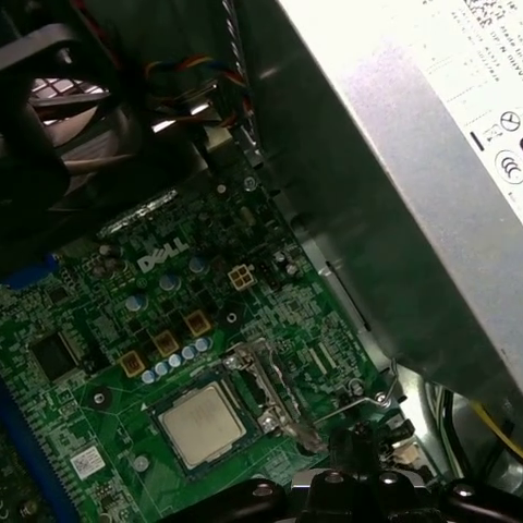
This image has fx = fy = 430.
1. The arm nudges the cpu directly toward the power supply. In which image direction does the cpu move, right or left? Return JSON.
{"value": "right"}
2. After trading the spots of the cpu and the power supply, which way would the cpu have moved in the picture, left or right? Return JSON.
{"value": "right"}
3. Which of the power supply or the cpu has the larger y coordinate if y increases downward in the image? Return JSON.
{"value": "the cpu"}
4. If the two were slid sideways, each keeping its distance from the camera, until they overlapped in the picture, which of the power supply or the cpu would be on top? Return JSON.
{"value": "the power supply"}
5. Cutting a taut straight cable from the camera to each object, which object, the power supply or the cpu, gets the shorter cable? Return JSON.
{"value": "the power supply"}
